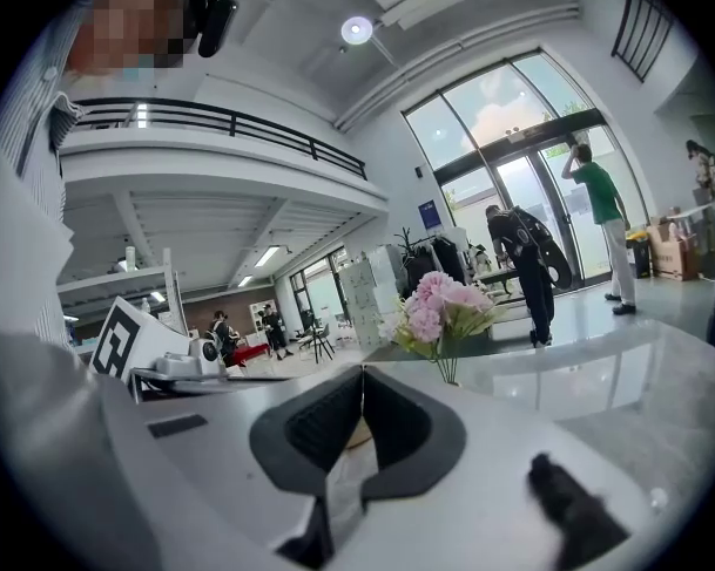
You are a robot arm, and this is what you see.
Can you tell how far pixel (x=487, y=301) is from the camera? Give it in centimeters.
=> 21.0 cm, roughly.
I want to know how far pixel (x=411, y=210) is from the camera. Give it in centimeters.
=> It's roughly 310.1 cm from the lens.
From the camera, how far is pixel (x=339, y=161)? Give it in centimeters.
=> 312.7 cm or so.
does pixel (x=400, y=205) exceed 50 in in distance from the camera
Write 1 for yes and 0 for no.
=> 1
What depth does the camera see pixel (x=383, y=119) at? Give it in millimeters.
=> Close to 3038 mm.
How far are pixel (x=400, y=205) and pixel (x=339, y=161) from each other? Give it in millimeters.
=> They're about 1546 mm apart.
